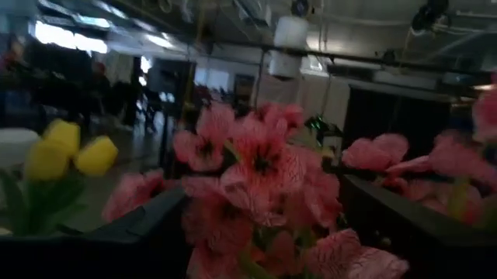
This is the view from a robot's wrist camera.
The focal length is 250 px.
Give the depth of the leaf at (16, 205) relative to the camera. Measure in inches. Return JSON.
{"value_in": 10.4}
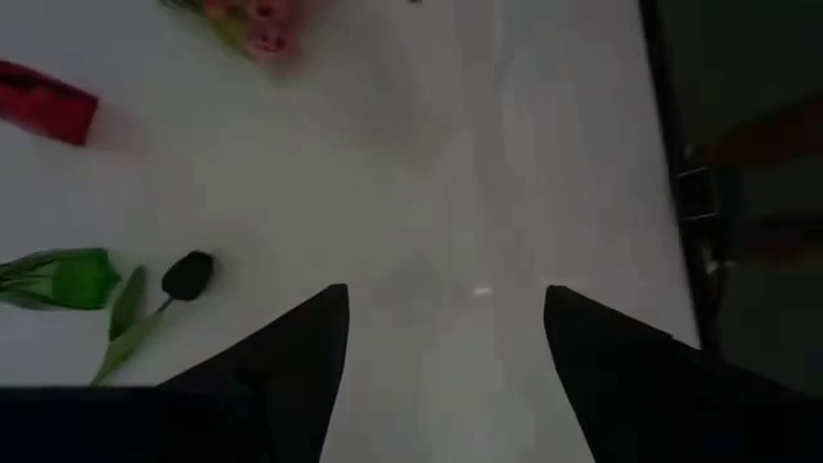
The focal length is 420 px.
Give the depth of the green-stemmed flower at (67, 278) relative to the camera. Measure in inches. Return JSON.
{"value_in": 14.1}
